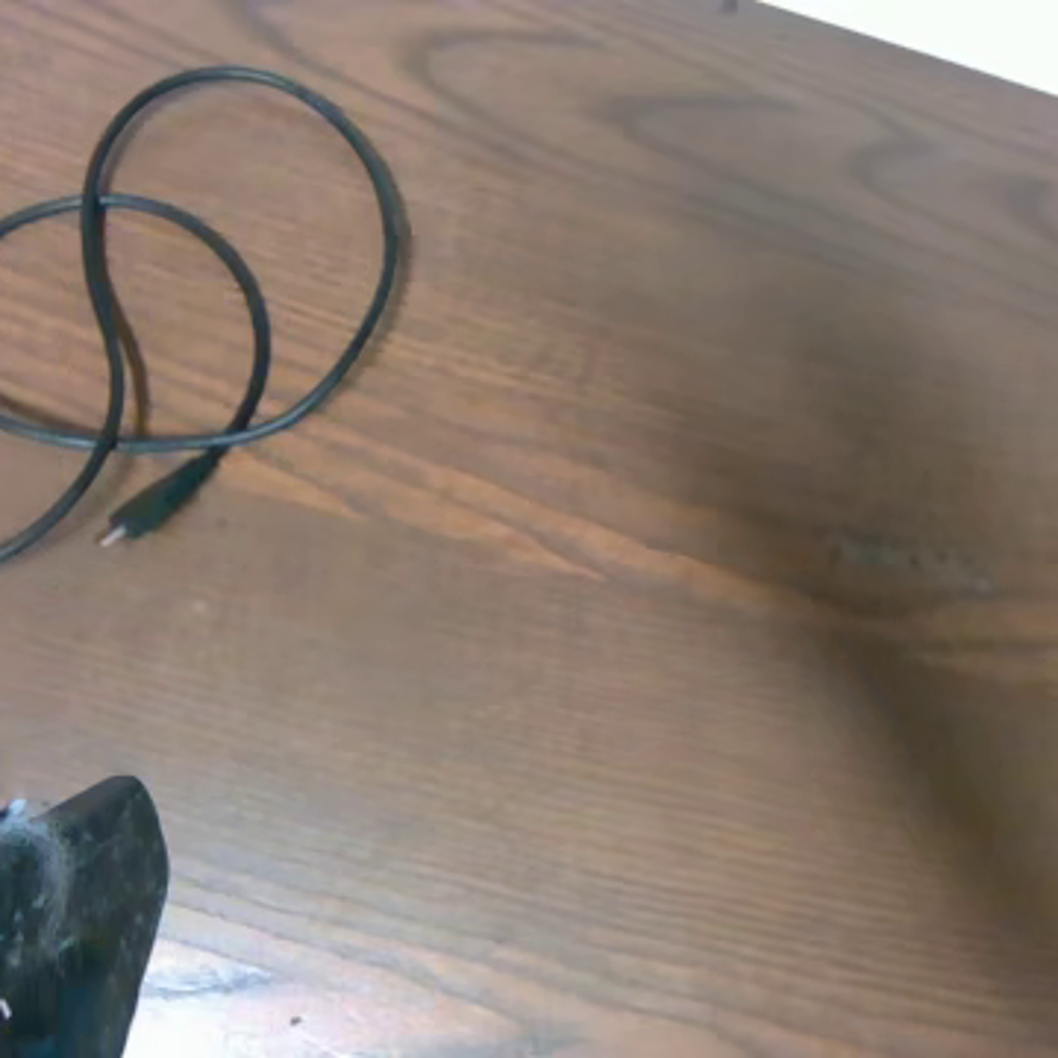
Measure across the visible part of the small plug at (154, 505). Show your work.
Physical size ≈ 5.7 cm
Edge pixels: (99, 543), (216, 464)
Size in pixels = √((216 − 99)² + (543 − 464)²) = 141 px
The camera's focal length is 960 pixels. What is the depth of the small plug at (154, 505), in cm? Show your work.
Distance = focal length × physical size / size in pixels = 960 × 5.7 / 141 = 38.8 cm
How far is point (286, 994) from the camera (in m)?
0.360
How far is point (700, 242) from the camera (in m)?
0.488
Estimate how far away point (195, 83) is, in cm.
46.6
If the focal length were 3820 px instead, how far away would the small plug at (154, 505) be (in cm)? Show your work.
Distance = focal length × physical size / size in pixels = 3820 × 5.7 / 141 = 154.4 cm
